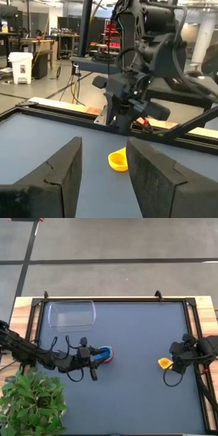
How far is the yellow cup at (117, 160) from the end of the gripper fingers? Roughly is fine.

About 37 centimetres straight-line.

